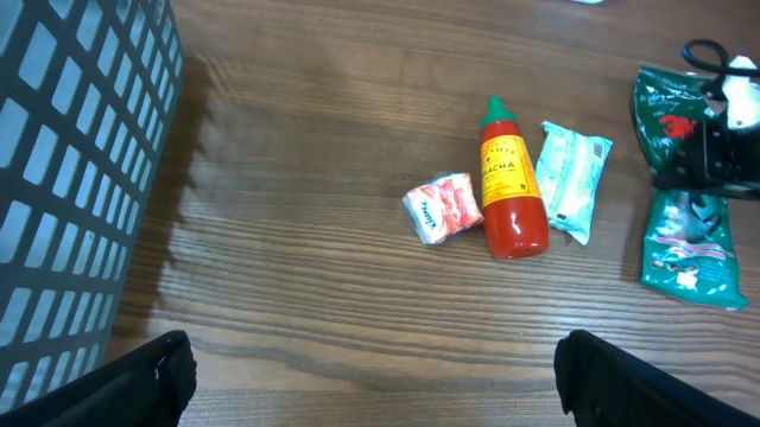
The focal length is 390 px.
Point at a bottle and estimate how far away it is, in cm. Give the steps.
Location: (513, 203)
Opposite edges: (482, 179), (533, 175)
Span in pixels = sqrt((533 - 482)**2 + (179 - 175)**2) = 51 px
Actual span ~ 4.8 cm
Distance = focal length * actual span / span in pixels = 390 * 4.8 / 51 = 36.7 cm
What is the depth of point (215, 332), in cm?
34.0
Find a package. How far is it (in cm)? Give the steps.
Location: (574, 153)
Opposite edges: (554, 228), (577, 133)
Span in pixels = sqrt((577 - 554)**2 + (228 - 133)**2) = 98 px
Actual span ~ 11.0 cm
Distance = focal length * actual span / span in pixels = 390 * 11.0 / 98 = 43.8 cm
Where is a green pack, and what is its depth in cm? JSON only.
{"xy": [690, 266], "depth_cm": 43.0}
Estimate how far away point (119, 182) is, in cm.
26.2
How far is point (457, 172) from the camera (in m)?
0.422
